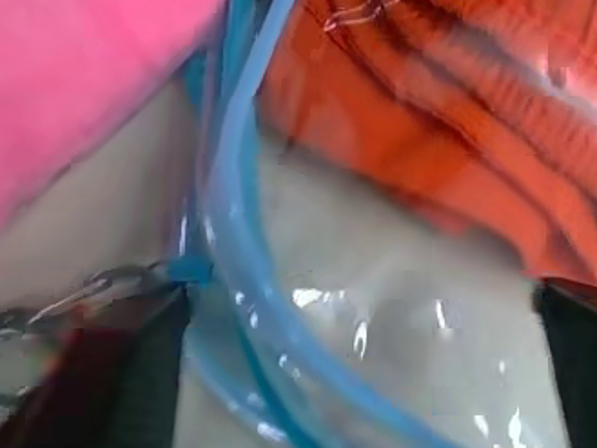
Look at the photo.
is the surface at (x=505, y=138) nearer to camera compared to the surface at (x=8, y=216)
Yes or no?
no
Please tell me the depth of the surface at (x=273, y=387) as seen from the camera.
about 4.5 in
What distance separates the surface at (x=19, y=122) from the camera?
about 3.8 in
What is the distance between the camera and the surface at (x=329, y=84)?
about 5.6 in
